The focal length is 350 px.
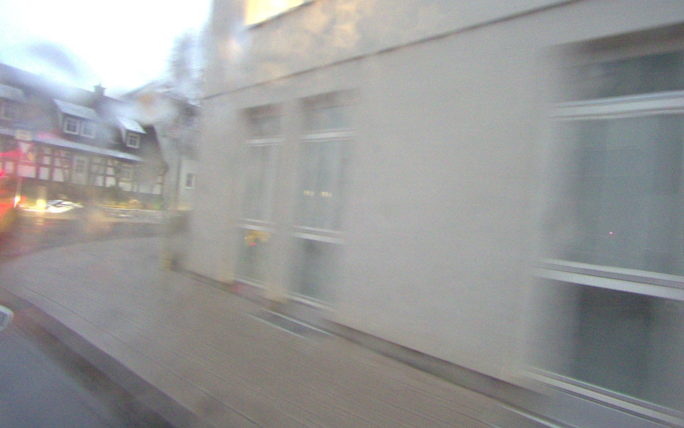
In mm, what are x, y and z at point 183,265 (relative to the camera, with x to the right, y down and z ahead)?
(-2925, 745, 6423)

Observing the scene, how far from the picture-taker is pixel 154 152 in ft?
99.7

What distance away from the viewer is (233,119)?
5.66 metres

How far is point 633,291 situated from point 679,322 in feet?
1.26

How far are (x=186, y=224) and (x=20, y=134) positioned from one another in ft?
46.1

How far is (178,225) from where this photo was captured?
7.49 metres

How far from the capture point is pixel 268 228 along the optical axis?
508 cm

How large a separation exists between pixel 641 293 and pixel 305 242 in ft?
11.7

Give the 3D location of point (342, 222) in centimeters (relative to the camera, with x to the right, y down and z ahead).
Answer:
(-2, -2, 412)

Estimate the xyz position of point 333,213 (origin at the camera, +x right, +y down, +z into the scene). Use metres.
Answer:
(-0.14, -0.13, 4.76)

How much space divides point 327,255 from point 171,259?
407 cm

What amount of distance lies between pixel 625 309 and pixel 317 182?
11.6ft

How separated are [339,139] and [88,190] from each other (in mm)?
27463

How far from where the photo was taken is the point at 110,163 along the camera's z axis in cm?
2686

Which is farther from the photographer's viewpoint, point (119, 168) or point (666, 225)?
point (119, 168)

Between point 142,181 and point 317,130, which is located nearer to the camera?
point 317,130

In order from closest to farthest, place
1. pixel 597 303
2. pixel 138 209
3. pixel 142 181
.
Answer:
pixel 597 303 → pixel 138 209 → pixel 142 181

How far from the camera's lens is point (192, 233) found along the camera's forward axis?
6.26 meters

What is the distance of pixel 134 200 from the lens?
3138cm

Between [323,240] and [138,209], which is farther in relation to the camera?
[138,209]

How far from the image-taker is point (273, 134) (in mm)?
5332

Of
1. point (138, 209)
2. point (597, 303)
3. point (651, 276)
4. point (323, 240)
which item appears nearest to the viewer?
point (651, 276)

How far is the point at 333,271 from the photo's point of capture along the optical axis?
13.4ft
